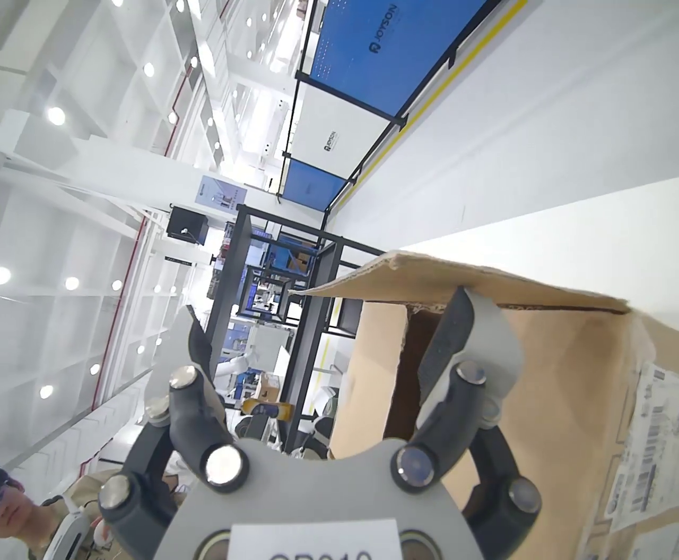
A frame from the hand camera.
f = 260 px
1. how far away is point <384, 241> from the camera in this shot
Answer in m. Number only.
2.41
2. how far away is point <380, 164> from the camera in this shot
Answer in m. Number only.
2.97
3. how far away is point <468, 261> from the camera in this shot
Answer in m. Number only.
0.43
